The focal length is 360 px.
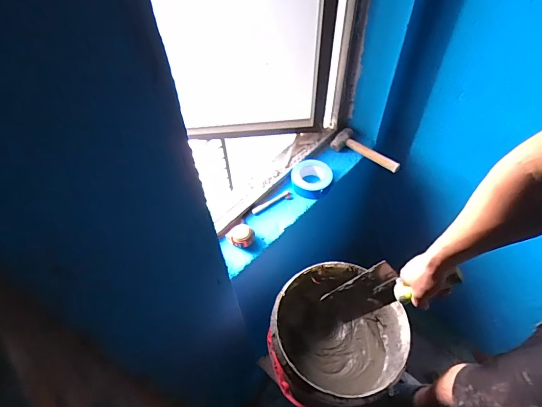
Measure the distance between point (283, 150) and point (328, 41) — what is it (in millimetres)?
388

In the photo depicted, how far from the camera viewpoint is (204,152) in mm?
2004

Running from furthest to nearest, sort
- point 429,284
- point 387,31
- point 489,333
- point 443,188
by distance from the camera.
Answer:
point 489,333
point 443,188
point 387,31
point 429,284

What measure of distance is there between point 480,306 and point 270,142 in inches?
41.21

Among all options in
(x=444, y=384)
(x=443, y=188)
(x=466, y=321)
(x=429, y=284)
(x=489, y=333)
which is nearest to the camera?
(x=429, y=284)

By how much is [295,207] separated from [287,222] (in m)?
0.062

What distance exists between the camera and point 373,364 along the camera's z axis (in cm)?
89.6

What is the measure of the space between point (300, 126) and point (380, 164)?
1.052 feet

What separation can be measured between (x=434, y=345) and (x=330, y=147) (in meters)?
1.137

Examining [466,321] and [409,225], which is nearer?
[409,225]

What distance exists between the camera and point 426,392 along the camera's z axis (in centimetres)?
96.6

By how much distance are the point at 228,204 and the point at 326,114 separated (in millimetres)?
1116

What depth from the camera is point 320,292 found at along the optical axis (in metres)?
1.048

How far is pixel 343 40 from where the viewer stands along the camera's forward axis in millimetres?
1136

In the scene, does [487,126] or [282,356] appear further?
[487,126]

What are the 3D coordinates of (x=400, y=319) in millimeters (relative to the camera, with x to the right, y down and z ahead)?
(312, 280, 859)

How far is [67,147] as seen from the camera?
607 millimetres

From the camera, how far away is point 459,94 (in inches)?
43.42

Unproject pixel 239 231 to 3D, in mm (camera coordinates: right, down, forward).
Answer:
(-90, 81, 1031)

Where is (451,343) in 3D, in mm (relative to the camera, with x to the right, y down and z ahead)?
(855, 664, 1695)

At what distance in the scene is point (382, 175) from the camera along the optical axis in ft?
3.972

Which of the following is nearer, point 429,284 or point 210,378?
point 429,284

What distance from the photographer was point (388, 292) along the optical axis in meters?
0.751
